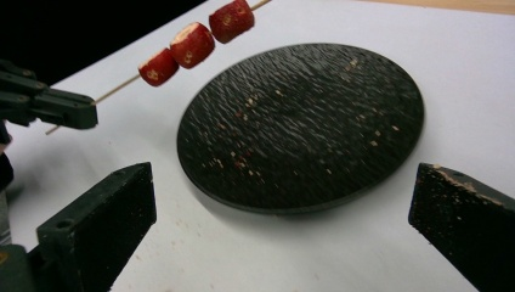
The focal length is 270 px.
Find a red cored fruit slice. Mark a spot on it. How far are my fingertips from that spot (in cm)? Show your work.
Where the fingertips would meet: at (277, 161), depth ≈ 11.2 cm
Red cored fruit slice: at (192, 45), depth ≈ 17.5 cm
Forward = object depth - fingertip depth = 17.5 - 11.2 = 6.3 cm
Right of the fingertips ≈ -5.2 cm
Down from the fingertips ≈ -7.3 cm
Distance = sqrt(forward^2 + right^2 + down^2) = sqrt(6.3^2 + (-5.2)^2 + (-7.3)^2) = 11.0 cm
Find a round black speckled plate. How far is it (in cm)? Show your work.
Position in the image: (301, 125)
Edges: (179, 128), (420, 128)
Size in pixels = 420 - 179 = 241 px
Actual size ≈ 19.9 cm
Distance = focal length * actual size / size in pixels = 270 * 19.9 / 241 = 22.3 cm
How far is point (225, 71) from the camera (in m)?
0.296
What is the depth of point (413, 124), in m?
0.189
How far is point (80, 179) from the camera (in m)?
0.271
